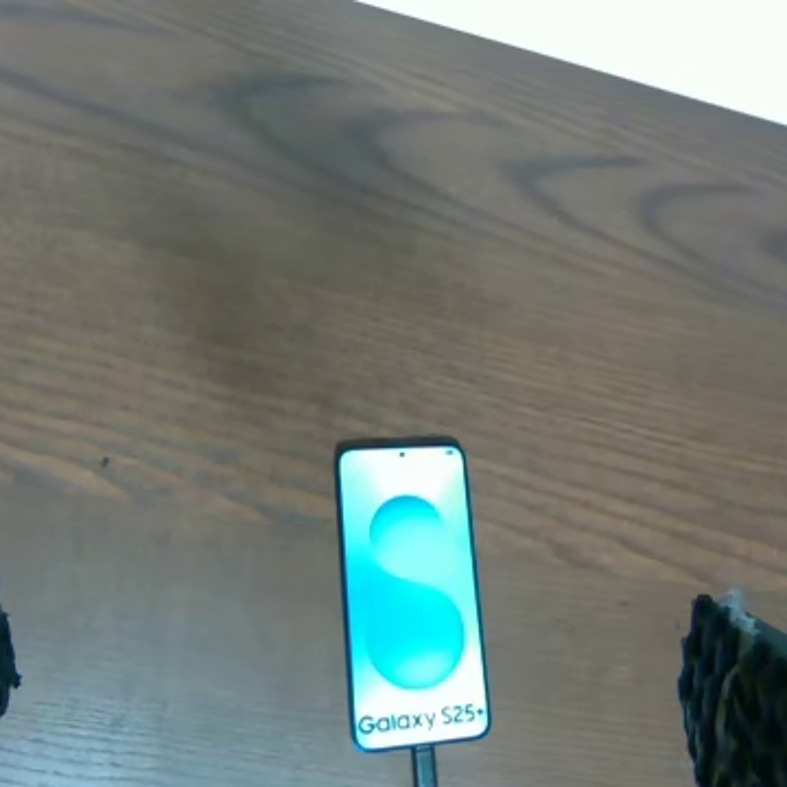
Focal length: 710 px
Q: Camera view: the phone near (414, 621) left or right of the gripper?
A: Right.
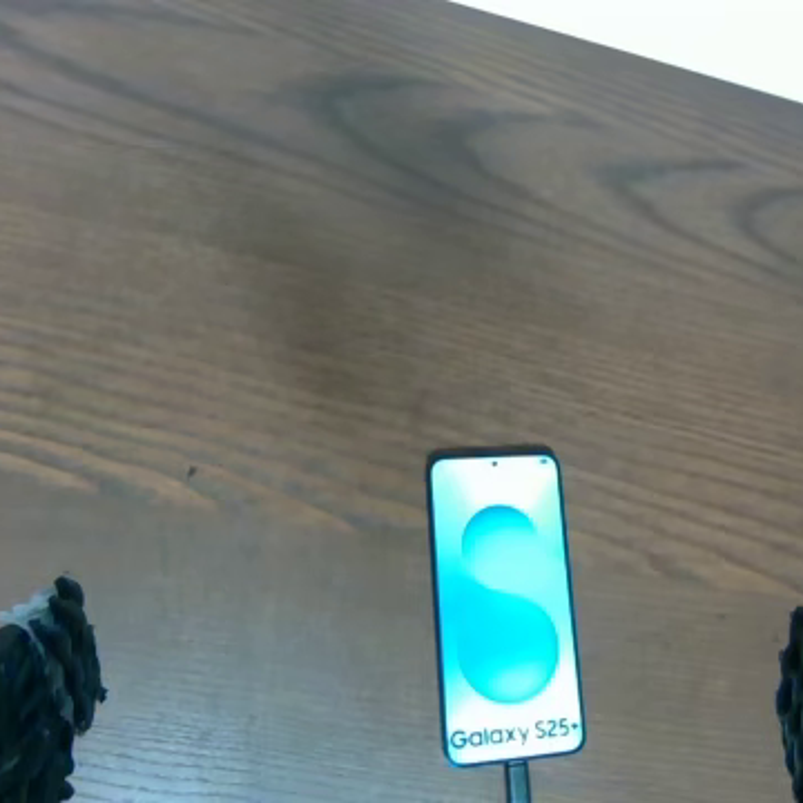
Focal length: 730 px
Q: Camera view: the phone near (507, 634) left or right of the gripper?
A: Right.
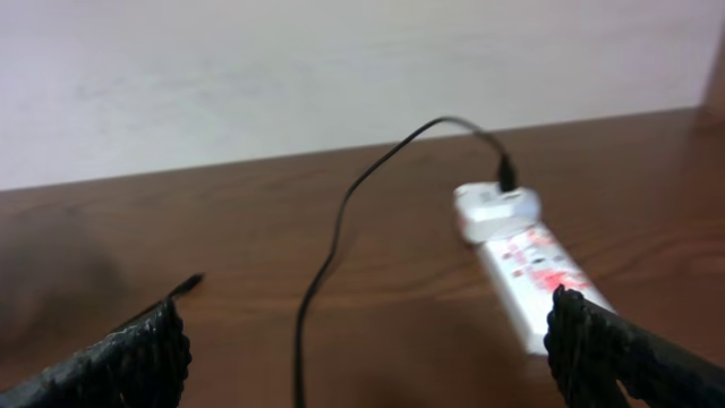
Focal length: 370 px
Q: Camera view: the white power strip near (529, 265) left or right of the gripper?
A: Right.
